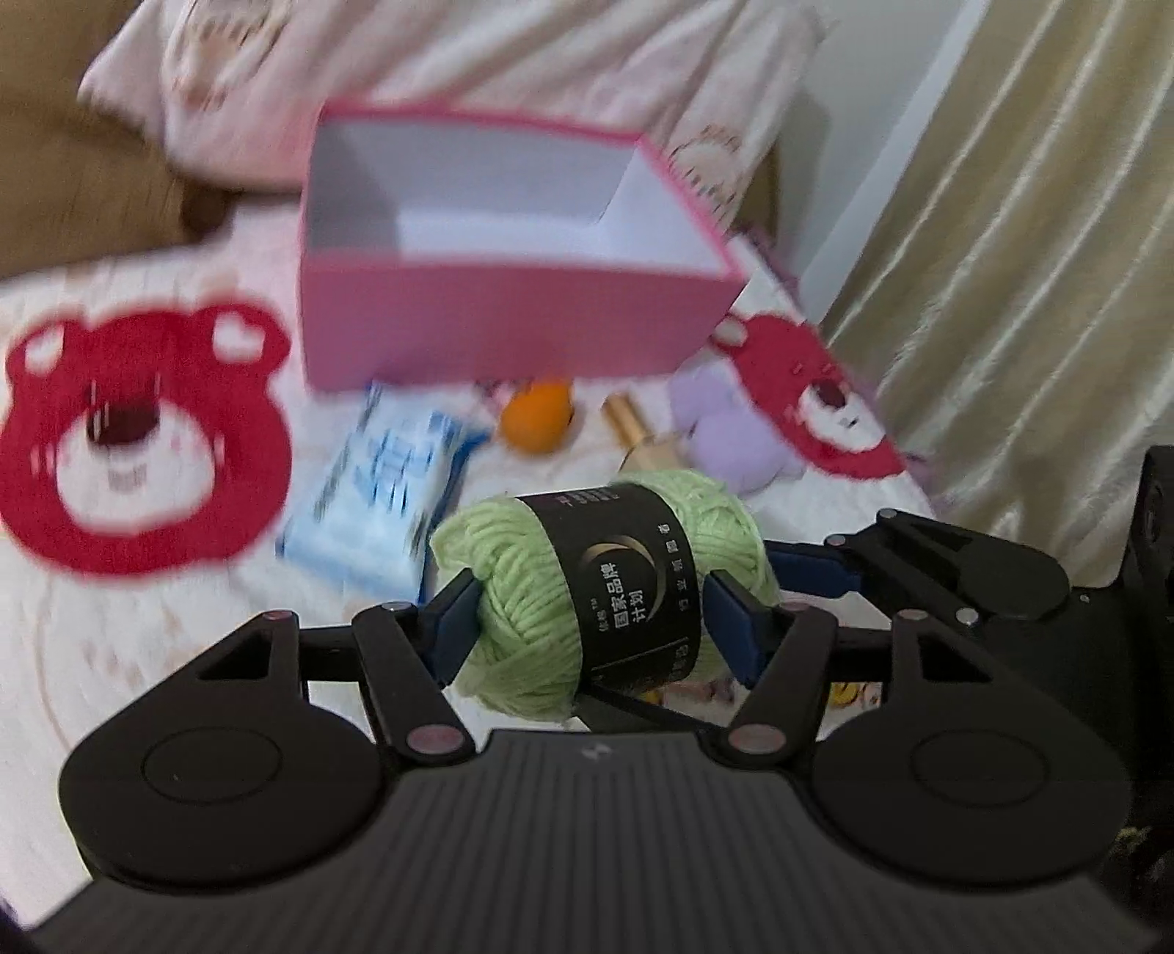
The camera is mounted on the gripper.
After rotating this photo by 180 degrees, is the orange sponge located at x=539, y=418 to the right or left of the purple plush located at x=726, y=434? Right.
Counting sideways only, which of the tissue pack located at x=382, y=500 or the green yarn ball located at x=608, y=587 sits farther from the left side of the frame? The green yarn ball.
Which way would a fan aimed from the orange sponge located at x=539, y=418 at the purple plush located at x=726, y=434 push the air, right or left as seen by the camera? Right.
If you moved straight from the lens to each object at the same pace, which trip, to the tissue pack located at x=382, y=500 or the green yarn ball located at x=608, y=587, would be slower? The tissue pack.
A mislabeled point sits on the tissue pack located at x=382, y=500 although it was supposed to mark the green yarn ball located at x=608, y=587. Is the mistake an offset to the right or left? Left.
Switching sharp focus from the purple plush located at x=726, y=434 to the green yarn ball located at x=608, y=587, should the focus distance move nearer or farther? Nearer.
